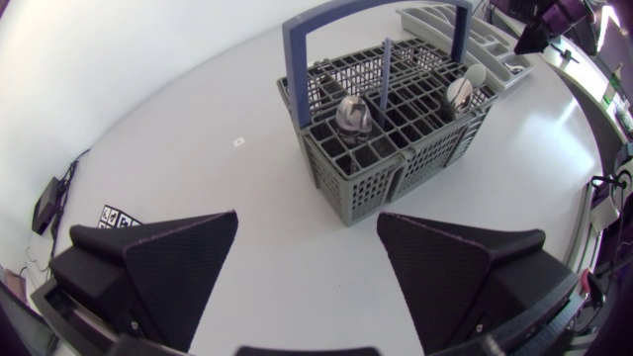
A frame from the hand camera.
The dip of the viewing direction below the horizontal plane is 60°.
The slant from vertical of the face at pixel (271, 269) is 90°.
